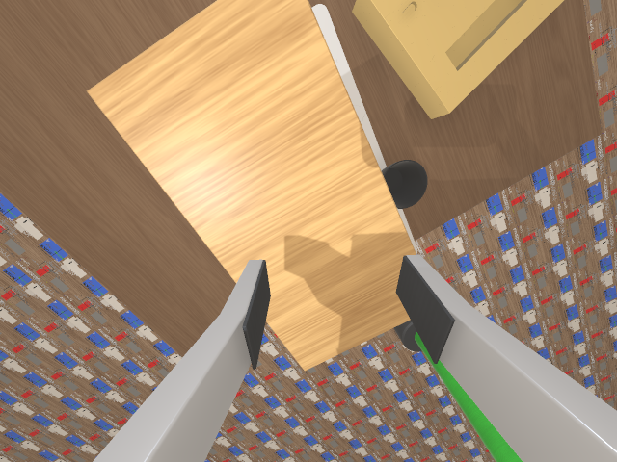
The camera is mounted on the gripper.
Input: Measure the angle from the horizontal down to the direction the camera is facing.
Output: Approximately 72°.
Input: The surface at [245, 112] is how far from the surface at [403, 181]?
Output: Approximately 32 centimeters.
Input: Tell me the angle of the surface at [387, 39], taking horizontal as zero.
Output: Approximately 90°.
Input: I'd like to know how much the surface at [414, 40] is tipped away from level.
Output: Approximately 0°.
